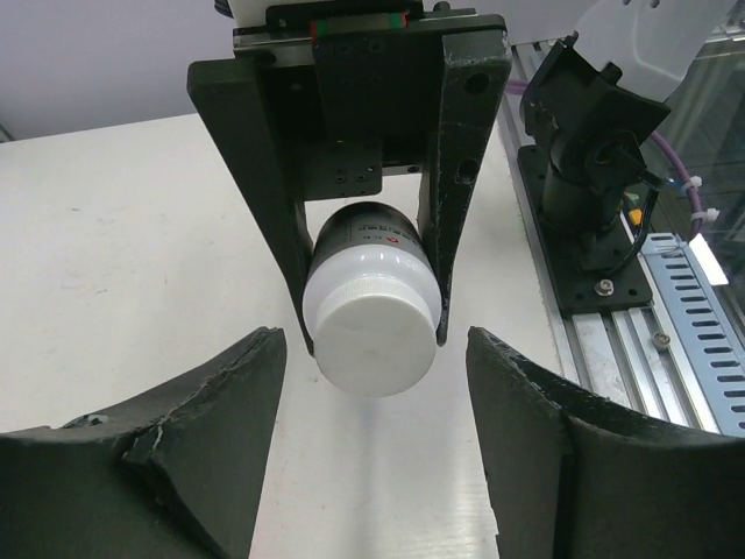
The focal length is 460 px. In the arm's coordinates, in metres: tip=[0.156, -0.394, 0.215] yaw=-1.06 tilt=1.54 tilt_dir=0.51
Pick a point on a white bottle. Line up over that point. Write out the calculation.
White bottle: at (370, 299)
Where the gripper would land: (373, 339)
Offset right in the image ≈ 0.003 m
Offset up in the image ≈ 0.003 m
Image right, in the arm's axes = (cos(yaw), sin(yaw)) = (cos(-1.06), sin(-1.06)) = (0.489, -0.872)
Image up, in the arm's axes = (-sin(yaw), cos(yaw)) = (0.872, 0.489)
Move = offset right × image right + offset up × image up = 0.003 × (0.489, -0.872) + 0.003 × (0.872, 0.489) = (0.004, -0.001) m
Target = tip + move = (0.156, -0.394) + (0.004, -0.001) = (0.160, -0.395) m
Distance to move = √(0.004² + (-0.001)²) = 0.004 m
Lined up before the move (within 0.02 m)? 0.004 < 0.02, so yes
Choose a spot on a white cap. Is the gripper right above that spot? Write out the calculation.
White cap: at (376, 342)
Where the gripper would land: (373, 339)
Offset right in the image ≈ 0.002 m
Offset up in the image ≈ -0.005 m
Image right, in the arm's axes = (cos(yaw), sin(yaw)) = (cos(-1.06), sin(-1.06)) = (0.489, -0.872)
Image up, in the arm's axes = (-sin(yaw), cos(yaw)) = (0.872, 0.489)
Move = offset right × image right + offset up × image up = 0.002 × (0.489, -0.872) + (-0.005) × (0.872, 0.489) = (-0.003, -0.004) m
Target = tip + move = (0.156, -0.394) + (-0.003, -0.004) = (0.153, -0.398) m
Distance to move = √((-0.003)² + (-0.004)²) = 0.005 m
Lined up (within 0.02 m)? 0.005 < 0.02, so yes
